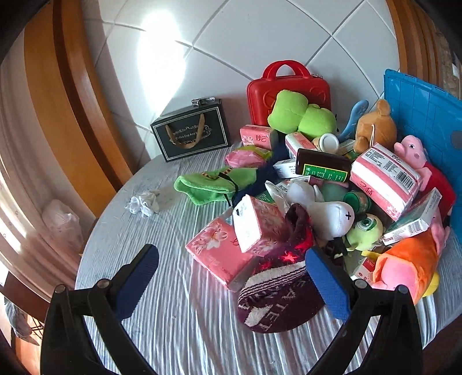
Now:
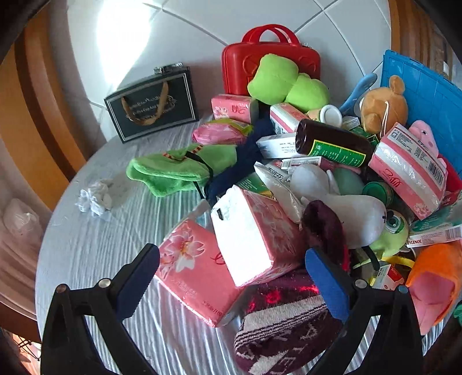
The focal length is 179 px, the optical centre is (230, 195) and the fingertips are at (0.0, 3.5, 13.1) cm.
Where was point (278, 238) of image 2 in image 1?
[268, 224]
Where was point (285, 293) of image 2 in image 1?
[274, 262]
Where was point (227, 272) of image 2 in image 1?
[240, 249]
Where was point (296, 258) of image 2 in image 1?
[281, 238]
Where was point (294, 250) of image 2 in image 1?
[278, 232]
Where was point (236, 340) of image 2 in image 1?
[239, 295]
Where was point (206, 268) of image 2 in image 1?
[226, 247]
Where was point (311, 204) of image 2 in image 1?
[292, 206]
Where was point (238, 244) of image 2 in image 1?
[245, 228]
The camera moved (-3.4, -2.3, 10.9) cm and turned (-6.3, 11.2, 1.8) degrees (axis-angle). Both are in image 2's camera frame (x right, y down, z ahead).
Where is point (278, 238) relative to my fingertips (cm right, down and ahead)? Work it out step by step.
In image 1: (268, 224)
Lens distortion: small
With the camera's turn undone = (268, 224) rotated by (6.3, -11.2, -1.8) degrees = (233, 203)
Parallax in x = 233 - 278 = -45 px
Pixels from centre = 233 - 230 = 3 px
Depth = (focal length * move right - pixels from centre * move ahead) / parallax = (179 * (-3.4) - 3 * 10.9) / (-45) = (-608.6 - 32.7) / (-45) = -641.3 / (-45) = 14.3 cm
Right of the camera ~ 4.0 cm
Down from the camera ~ 3.6 cm
From the fingertips = (right, down, depth) - fingertips = (4.0, 3.6, 14.3) - (0.0, 3.5, 13.1) = (4.0, 0.1, 1.2) cm
Between the fingers? maybe
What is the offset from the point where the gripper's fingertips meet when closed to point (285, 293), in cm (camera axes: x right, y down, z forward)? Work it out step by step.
In image 1: (274, 262)
Lens distortion: too large to triangulate
Estimated depth ~ 13.7 cm
Right of the camera ~ 4.9 cm
Down from the camera ~ 8.8 cm
From the fingertips = (right, down, depth) - fingertips = (4.9, 8.8, 13.7) - (0.0, 3.5, 13.1) = (4.9, 5.3, 0.6) cm
Between the fingers? no
